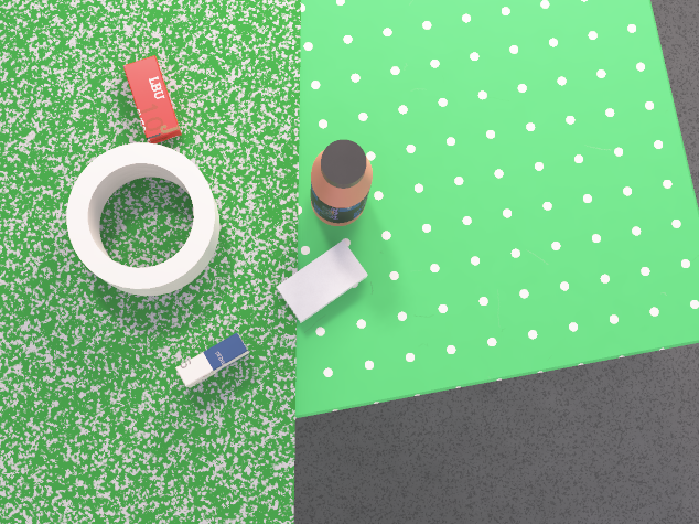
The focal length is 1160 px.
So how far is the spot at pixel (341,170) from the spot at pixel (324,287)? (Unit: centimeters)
13
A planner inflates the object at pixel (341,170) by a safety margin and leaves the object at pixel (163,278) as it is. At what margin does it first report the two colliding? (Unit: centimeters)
7
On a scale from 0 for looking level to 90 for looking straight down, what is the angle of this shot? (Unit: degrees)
82
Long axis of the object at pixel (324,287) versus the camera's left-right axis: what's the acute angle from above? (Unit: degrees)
35
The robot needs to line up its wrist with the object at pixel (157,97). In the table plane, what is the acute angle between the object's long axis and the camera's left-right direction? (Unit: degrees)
71
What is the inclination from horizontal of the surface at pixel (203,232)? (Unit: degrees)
0
